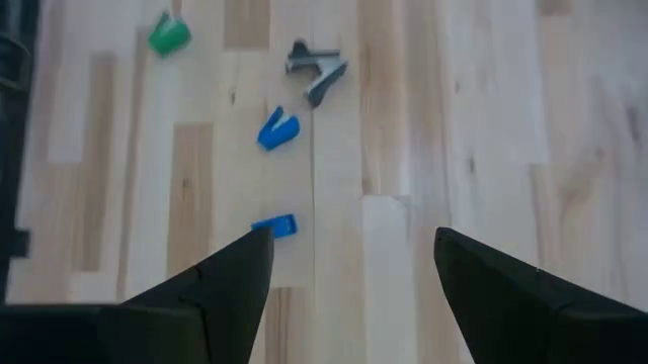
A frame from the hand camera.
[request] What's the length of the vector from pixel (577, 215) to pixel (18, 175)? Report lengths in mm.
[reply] Around 518mm
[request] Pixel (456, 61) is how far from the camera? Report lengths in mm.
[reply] Around 318mm
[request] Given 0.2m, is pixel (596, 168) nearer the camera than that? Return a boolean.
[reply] False
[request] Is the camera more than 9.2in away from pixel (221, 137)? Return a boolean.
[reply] True
